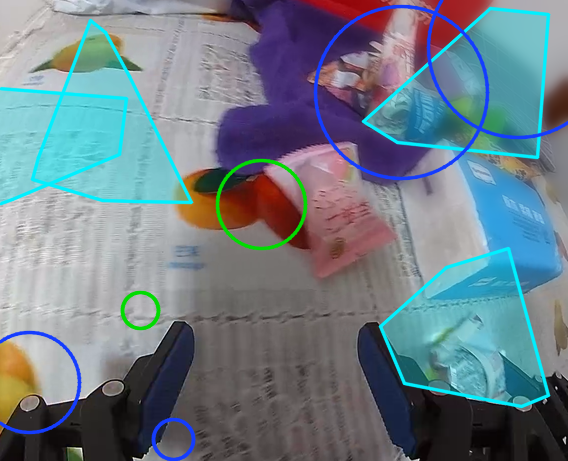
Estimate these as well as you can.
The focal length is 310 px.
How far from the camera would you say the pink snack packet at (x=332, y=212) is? Estimated at 0.15 m.
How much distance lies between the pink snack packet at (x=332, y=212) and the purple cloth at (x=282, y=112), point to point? Roughly 0.06 m.
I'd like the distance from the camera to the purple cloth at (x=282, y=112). About 0.15 m from the camera.
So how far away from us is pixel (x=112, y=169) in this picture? It's 0.14 m away.
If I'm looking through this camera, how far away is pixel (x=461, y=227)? It's roughly 0.15 m from the lens.
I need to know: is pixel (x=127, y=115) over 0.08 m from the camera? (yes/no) Yes.
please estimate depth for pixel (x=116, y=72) About 0.17 m from the camera.
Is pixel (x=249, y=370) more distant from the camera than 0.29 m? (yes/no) No.
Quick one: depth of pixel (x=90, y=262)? Its depth is about 0.11 m.
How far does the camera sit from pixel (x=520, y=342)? Around 0.20 m.
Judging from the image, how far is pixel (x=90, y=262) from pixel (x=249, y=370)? ~0.08 m
